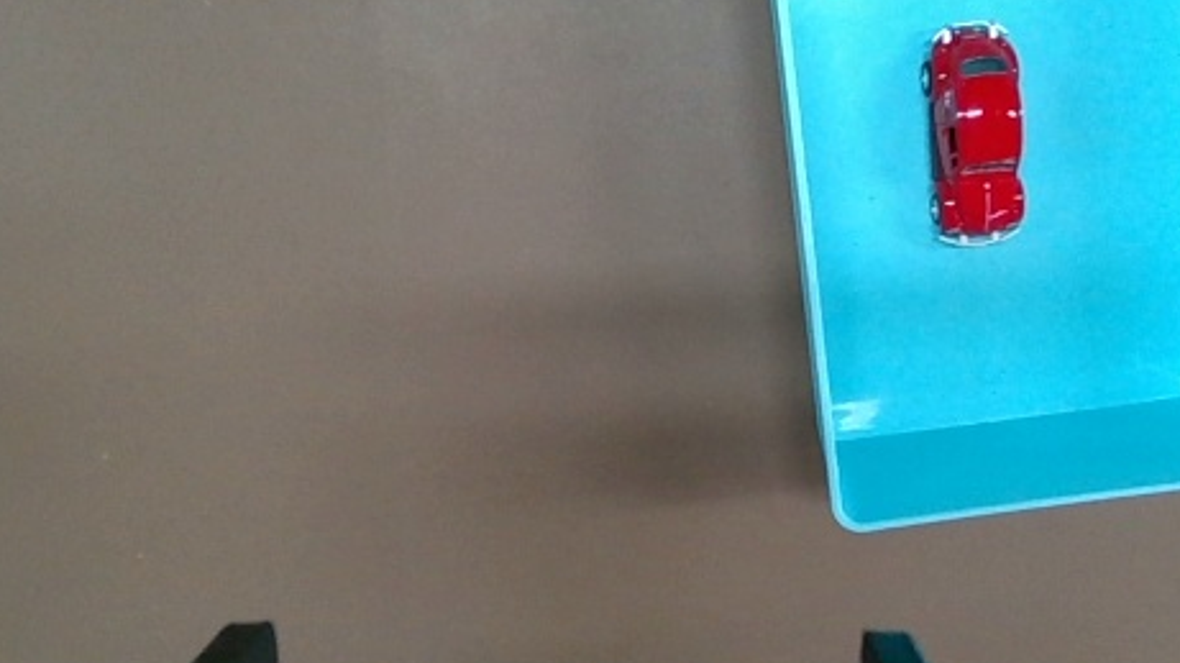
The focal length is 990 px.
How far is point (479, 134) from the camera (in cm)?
54.2
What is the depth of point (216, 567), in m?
0.59
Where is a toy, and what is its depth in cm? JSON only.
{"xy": [971, 72], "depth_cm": 49.8}
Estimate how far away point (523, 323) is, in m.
0.56
